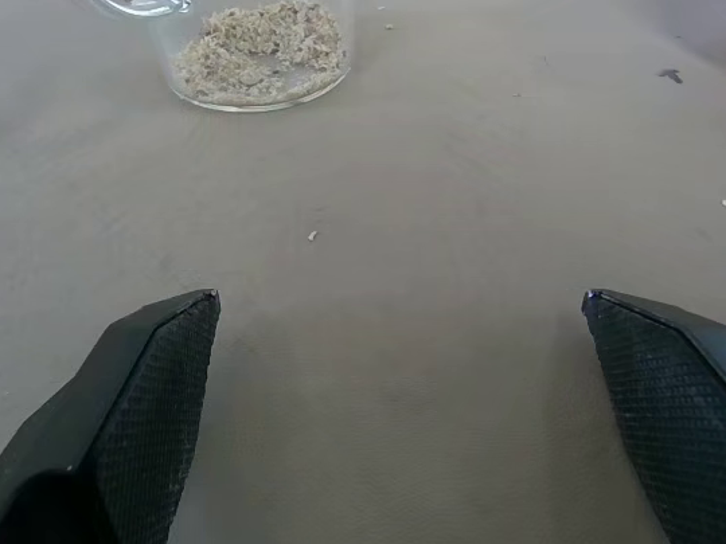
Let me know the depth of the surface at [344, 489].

8.7 cm.

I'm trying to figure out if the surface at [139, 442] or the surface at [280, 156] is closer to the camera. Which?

The surface at [139, 442].

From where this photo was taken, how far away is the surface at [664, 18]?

19.1 cm.

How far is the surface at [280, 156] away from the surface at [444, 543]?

10.5 cm.

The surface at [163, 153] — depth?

14.7 cm.

